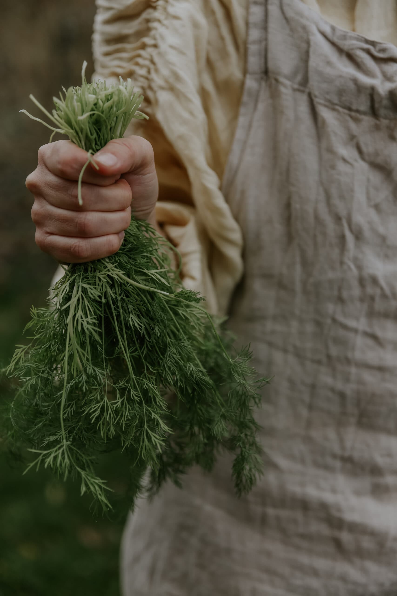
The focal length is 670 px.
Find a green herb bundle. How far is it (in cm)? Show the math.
Position in the image: (130, 352)
Edge pixels: (82, 72), (156, 489)
Apparent size = sqrt((156 - 82)^2 + (489 - 72)^2) = 424 px
Actual size ≈ 29.0 cm
Depth = focal length * actual size / apparent size = 670 * 29.0 / 424 = 45.8 cm
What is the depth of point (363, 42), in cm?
49.5
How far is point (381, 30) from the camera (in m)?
0.52
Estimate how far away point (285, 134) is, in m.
0.53
